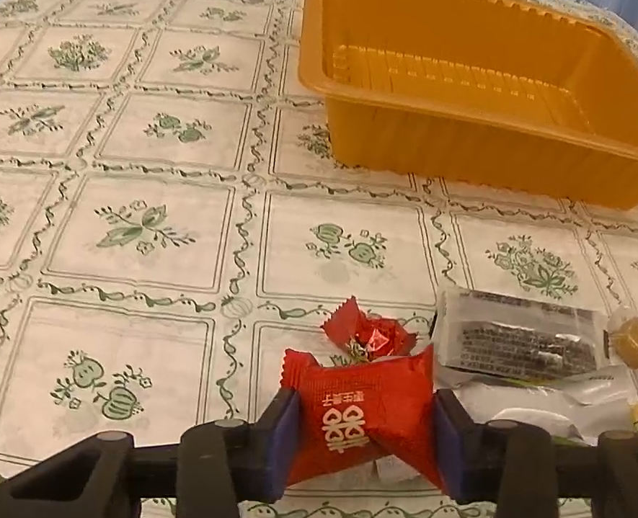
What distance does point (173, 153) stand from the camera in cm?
29.1

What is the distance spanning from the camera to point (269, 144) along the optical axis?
31.0 cm

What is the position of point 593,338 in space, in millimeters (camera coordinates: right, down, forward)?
(122, 35, 217)

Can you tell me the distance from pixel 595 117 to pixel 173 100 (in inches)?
12.86

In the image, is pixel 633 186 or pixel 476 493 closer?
pixel 476 493

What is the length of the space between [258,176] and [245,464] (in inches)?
8.23

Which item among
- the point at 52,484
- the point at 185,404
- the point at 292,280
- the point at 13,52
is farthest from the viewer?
the point at 13,52

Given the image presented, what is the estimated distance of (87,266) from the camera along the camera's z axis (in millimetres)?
228

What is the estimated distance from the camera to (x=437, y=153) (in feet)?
0.94

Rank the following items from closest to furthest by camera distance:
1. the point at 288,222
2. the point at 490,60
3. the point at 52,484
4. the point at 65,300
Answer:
the point at 52,484 → the point at 65,300 → the point at 288,222 → the point at 490,60

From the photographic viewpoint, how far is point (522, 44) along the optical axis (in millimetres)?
405

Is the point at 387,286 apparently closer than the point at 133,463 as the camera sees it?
No

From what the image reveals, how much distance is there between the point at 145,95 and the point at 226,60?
73 mm

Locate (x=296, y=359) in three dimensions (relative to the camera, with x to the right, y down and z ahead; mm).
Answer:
(-7, 30, 162)

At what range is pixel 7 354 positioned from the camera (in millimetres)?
191

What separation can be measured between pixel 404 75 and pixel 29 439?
0.35m

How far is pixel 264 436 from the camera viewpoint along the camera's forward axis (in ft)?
0.35

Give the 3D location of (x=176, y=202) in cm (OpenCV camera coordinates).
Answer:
(-7.2, -2.9, 26.5)

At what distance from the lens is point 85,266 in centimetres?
22.8

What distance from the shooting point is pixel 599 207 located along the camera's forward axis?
0.32 m

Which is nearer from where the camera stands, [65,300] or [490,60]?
[65,300]

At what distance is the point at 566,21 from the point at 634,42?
326 mm

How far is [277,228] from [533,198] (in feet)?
0.54
